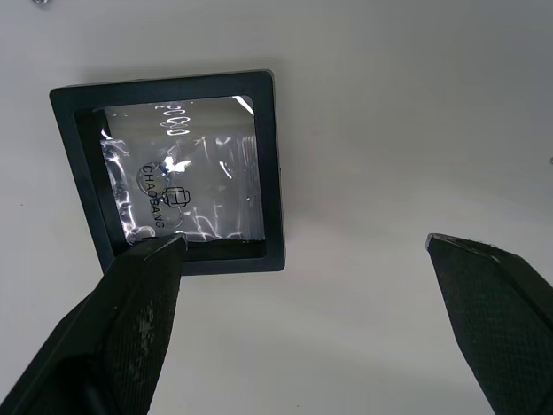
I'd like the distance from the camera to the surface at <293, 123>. Depth: 0.13 m.
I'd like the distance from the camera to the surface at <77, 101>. Depth: 0.11 m.
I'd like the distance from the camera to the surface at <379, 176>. Depth: 0.13 m.
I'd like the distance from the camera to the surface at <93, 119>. Depth: 0.12 m.
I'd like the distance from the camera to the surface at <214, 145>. Depth: 0.13 m.
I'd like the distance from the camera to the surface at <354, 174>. Depth: 0.13 m.
